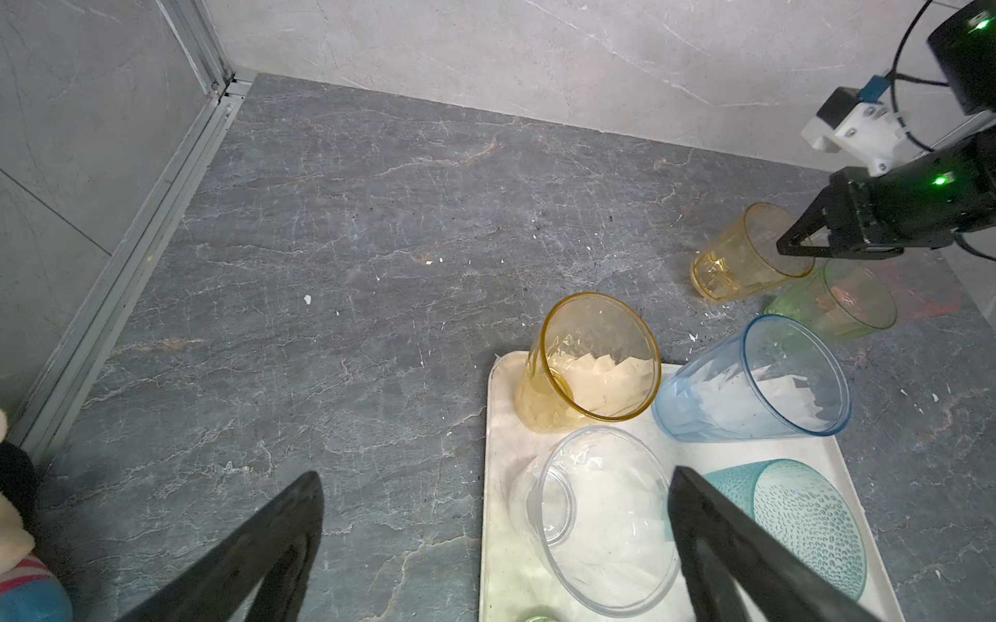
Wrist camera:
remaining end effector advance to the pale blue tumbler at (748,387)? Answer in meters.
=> 0.128 m
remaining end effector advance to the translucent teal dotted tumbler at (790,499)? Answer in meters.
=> 0.089 m
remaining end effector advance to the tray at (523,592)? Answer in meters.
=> 0.087 m
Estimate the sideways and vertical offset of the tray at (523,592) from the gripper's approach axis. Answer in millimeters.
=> right 21 mm, down 236 mm
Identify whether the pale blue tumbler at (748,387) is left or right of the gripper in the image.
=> right
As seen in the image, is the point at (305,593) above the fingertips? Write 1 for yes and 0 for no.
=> 0
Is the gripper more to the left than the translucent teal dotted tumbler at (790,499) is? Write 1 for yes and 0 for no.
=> 1
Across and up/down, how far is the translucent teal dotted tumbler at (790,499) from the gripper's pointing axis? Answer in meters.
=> right 0.197 m, down 0.132 m
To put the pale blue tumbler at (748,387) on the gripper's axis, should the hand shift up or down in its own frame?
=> down
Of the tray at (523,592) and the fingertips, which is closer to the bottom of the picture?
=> the tray at (523,592)
